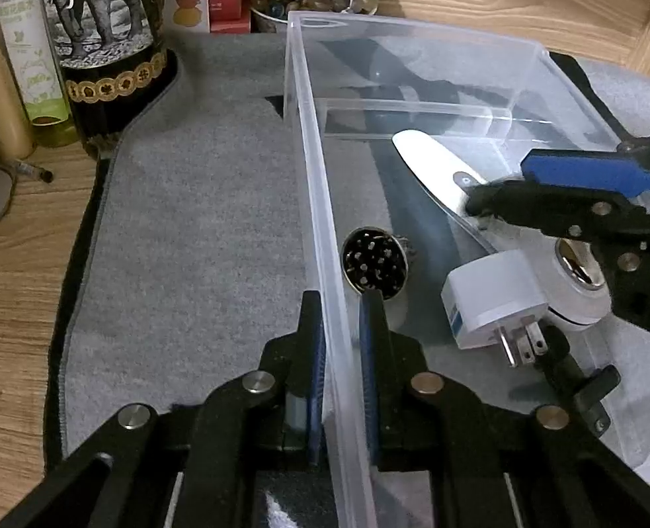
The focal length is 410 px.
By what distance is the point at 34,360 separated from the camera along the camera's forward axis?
0.525 ft

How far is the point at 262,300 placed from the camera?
18.2 cm

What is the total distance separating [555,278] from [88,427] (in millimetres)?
209

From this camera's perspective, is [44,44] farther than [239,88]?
No

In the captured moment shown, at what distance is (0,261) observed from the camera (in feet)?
0.611

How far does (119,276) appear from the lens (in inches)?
7.11

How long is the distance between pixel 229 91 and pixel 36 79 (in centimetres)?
13.7

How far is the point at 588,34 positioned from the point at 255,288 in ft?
1.687

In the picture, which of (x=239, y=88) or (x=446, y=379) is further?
(x=239, y=88)

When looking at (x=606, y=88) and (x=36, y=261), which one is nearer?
(x=36, y=261)

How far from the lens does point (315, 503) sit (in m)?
0.136

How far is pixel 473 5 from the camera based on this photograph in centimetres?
35.1

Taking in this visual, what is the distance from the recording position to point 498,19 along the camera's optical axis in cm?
36.7

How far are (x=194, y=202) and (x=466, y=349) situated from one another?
152mm

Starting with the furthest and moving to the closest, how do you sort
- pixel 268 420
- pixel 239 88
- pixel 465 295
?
pixel 239 88 → pixel 465 295 → pixel 268 420

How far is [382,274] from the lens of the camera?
17.8 cm

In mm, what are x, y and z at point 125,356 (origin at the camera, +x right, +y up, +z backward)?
(-86, -42, -159)

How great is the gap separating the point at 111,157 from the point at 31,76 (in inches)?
3.31

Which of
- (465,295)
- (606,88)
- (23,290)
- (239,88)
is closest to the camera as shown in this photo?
(465,295)

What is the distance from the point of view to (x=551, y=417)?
0.067 m

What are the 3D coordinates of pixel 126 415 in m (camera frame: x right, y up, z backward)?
(-0.039, -0.031, -0.071)

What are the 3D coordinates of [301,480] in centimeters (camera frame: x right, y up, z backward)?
(-1.0, -8.4, -14.0)

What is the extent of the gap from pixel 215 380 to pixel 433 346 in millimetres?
95
